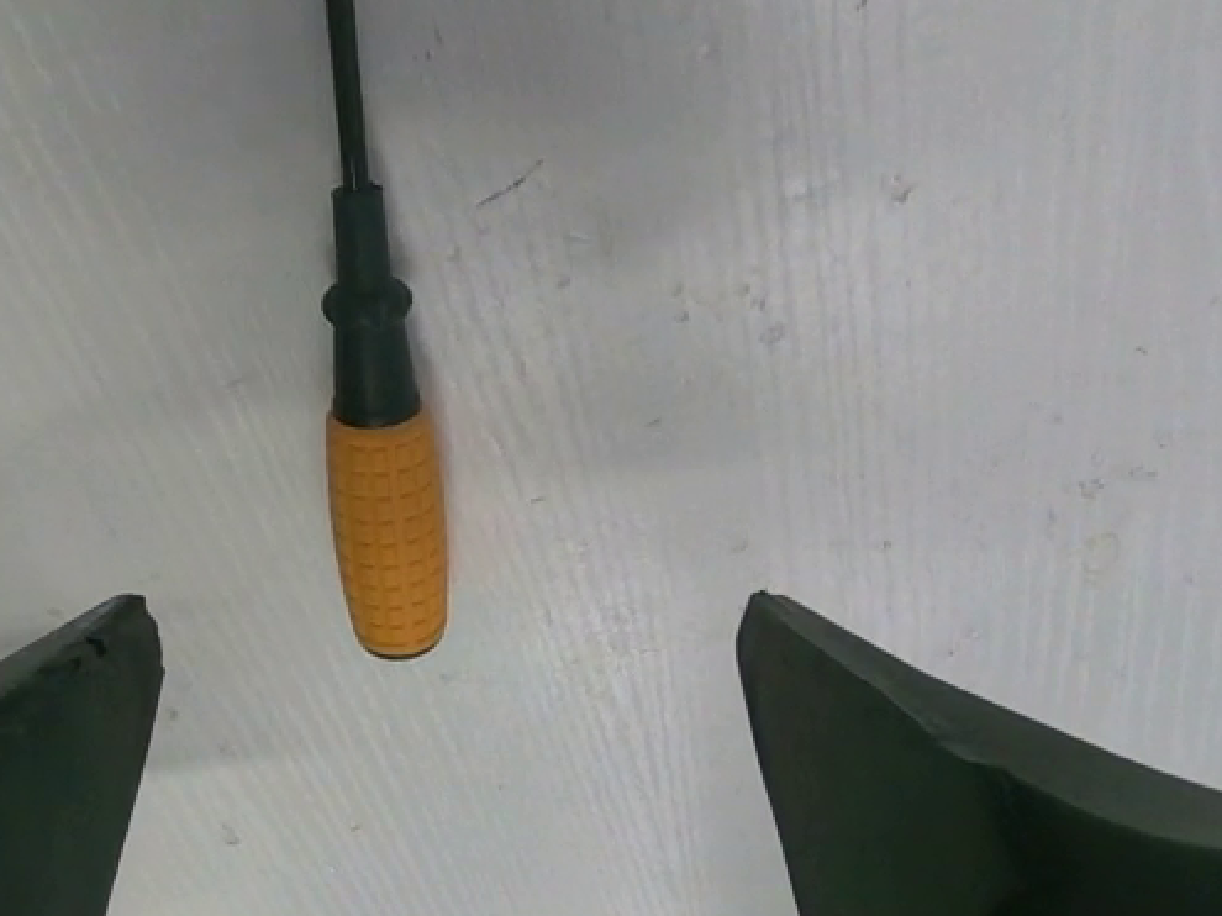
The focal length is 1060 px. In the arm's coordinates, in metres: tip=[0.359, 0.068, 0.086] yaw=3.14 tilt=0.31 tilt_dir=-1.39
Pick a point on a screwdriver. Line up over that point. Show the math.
Screwdriver: pixel (383, 470)
Going straight down, the gripper lands at: (479, 382)
Gap right in the image ~ -0.016 m
Gap up in the image ~ -0.009 m
Image right, in the arm's axes = (cos(yaw), sin(yaw)) = (cos(3.14), sin(3.14)) = (-1.000, 0.002)
Image up, in the arm's axes = (-sin(yaw), cos(yaw)) = (-0.002, -1.000)
Move = gap right * image right + gap up * image up = -0.016 * (-1.000, 0.002) + (-0.009) * (-0.002, -1.000) = (0.016, 0.009) m
Goal = tip + move = (0.359, 0.068) + (0.016, 0.009) = (0.375, 0.077) m
Length of the move = sqrt(0.016**2 + 0.009**2) = 0.018 m
Already lined up (within 0.02 m)? 0.018 < 0.02, so yes
